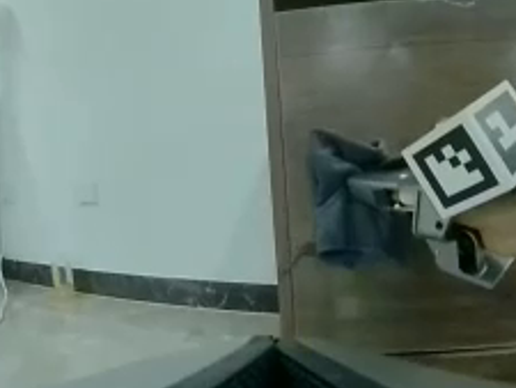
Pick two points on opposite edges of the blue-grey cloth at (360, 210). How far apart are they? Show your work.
True size ≈ 14.2 cm
Edge pixels: (355, 142), (365, 268)
Size in pixels = √((365 − 355)² + (268 − 142)²) = 126 px
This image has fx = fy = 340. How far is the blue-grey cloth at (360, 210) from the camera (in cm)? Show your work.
Distance = focal length × true size ÷ size in pixels = 340 × 14.2 ÷ 126 = 38.3 cm
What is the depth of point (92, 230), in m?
1.121
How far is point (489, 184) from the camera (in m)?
0.216
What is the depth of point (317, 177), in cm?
38.0
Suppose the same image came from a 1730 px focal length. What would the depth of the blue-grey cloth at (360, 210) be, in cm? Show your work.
Distance = focal length × true size ÷ size in pixels = 1730 × 14.2 ÷ 126 = 195.0 cm
